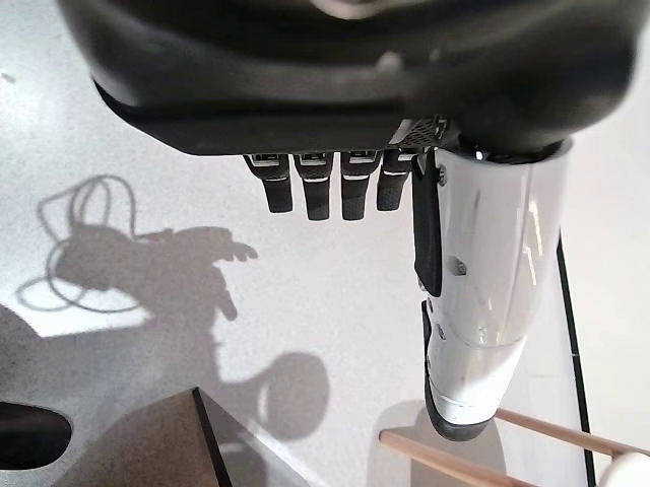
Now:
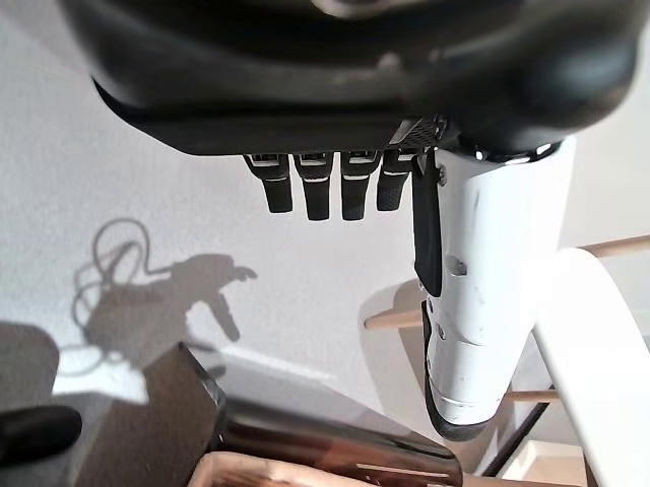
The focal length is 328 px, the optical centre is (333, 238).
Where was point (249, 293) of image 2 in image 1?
[280, 358]
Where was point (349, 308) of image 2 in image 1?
[369, 411]
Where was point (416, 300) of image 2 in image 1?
hidden
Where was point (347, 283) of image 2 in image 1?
[377, 381]
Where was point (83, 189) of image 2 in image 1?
[177, 197]
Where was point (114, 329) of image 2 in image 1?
[141, 350]
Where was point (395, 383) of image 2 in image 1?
out of view
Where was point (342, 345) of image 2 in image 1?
[349, 451]
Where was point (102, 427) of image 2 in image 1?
[81, 458]
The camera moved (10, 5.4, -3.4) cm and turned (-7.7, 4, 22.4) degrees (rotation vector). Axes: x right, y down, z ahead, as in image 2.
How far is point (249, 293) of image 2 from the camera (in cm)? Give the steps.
Same point in image 1: (280, 358)
Lens distortion: small
Corrected for the turn = (280, 358) rotated by (7.7, -4, -22.4) degrees = (300, 327)
Parallax in x = 300 - 249 = 51 px
Pixels from centre = 300 - 333 = -33 px
Depth = (focal length × move right - pixels from centre × move ahead) / parallax = (328 × 10 - (-33) × (-3.4)) / 51 = (3280 - 112.2) / 51 = 3167.8 / 51 = 62.1 cm
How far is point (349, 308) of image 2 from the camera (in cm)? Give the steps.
Same point in image 1: (369, 411)
Lens distortion: small
Corrected for the turn = (369, 411) rotated by (7.7, -4, -22.4) degrees = (396, 337)
Parallax in x = 396 - 349 = 47 px
Pixels from centre = 396 - 333 = 63 px
Depth = (focal length × move right - pixels from centre × move ahead) / parallax = (328 × 10 - 63 × (-3.4)) / 47 = (3280 - (-214.2)) / 47 = 3494.2 / 47 = 74.3 cm
